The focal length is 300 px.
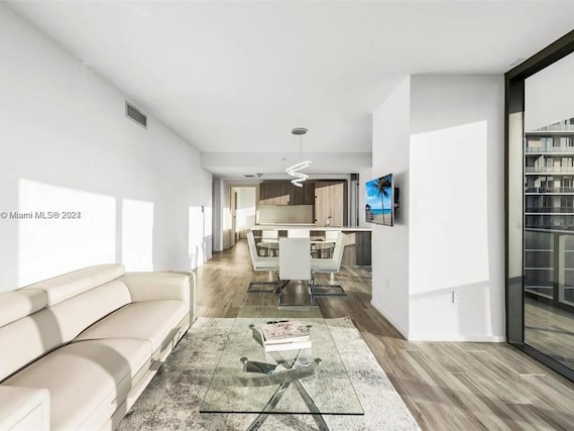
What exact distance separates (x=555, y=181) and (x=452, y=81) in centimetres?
139

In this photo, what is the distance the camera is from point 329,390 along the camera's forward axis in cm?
164

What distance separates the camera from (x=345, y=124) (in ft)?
16.3

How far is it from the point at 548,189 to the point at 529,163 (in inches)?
12.3

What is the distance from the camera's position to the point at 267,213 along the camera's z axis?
1058 cm

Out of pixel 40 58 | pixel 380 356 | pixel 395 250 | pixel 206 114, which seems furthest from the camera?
pixel 206 114

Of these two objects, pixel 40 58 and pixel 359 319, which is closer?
pixel 40 58

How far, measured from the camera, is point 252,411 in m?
1.46

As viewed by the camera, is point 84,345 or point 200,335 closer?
point 84,345

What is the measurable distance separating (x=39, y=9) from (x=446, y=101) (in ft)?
11.8

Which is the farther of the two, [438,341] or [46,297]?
[438,341]

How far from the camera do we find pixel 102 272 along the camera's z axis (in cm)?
261

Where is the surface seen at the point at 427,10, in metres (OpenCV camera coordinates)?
(0.97, -1.42, 2.12)

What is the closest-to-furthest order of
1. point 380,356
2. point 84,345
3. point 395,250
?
point 84,345 < point 380,356 < point 395,250

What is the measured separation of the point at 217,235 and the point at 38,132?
732cm

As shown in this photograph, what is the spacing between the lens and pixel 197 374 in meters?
2.37

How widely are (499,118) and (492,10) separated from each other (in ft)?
4.51

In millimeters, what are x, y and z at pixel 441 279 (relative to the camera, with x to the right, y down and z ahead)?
(1593, 660, 3169)

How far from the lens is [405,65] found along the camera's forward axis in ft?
9.62

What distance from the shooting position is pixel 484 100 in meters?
3.21

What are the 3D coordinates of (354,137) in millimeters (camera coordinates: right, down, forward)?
(1306, -1515, 5882)

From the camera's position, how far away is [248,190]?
13.8 m

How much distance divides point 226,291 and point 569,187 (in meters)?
4.43
